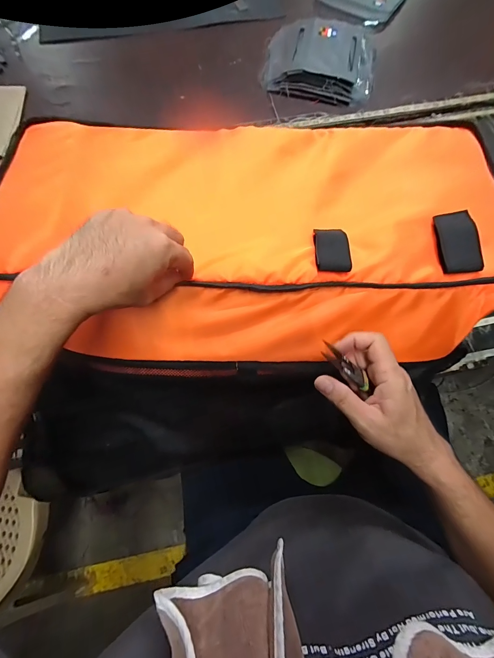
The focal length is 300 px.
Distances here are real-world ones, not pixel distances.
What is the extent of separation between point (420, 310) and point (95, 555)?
4.326 ft

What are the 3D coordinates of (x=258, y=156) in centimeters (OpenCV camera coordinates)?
(1.7, -24.6, 42.4)

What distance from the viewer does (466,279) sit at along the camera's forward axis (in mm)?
348

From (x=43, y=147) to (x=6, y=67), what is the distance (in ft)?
2.100

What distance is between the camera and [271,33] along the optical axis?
84.3 cm

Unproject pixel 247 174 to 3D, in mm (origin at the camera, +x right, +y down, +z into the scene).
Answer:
(1, -218, 421)

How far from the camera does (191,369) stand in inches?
15.23

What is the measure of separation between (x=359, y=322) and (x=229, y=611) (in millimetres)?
311

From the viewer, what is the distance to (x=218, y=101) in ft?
2.376

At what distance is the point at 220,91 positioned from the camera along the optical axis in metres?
0.737

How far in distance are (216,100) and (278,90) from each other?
0.156 metres

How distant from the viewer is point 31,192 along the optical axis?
1.236 feet

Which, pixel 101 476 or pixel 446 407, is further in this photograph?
pixel 446 407

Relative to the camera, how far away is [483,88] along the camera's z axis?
777 millimetres

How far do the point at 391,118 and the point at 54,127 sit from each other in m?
0.743

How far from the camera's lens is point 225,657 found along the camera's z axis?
18.6 centimetres

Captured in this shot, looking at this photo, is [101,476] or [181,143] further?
[101,476]

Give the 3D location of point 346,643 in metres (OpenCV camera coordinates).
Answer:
(0.073, 0.231, 0.219)

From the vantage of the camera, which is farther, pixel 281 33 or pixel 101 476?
pixel 281 33

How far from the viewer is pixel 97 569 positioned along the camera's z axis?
1041mm

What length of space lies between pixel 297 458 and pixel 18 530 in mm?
683

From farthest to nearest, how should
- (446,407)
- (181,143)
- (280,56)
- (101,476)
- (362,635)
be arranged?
(446,407) → (280,56) → (101,476) → (181,143) → (362,635)

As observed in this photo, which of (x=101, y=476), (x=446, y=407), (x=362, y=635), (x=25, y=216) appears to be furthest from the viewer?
(x=446, y=407)
